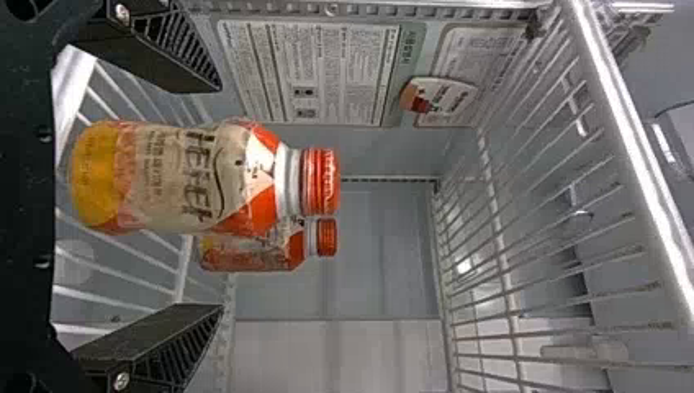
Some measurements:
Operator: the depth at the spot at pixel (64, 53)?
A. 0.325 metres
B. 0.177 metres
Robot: B.
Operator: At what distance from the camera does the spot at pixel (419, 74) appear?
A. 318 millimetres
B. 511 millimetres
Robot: A.
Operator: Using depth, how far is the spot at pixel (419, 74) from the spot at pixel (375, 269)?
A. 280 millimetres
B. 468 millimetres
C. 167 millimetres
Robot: A.
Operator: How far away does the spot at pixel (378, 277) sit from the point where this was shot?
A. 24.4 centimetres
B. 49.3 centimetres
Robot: B.
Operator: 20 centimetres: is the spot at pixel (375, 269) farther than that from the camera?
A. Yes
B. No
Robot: A.
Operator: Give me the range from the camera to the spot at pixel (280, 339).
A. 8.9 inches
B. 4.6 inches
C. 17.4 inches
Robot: C.
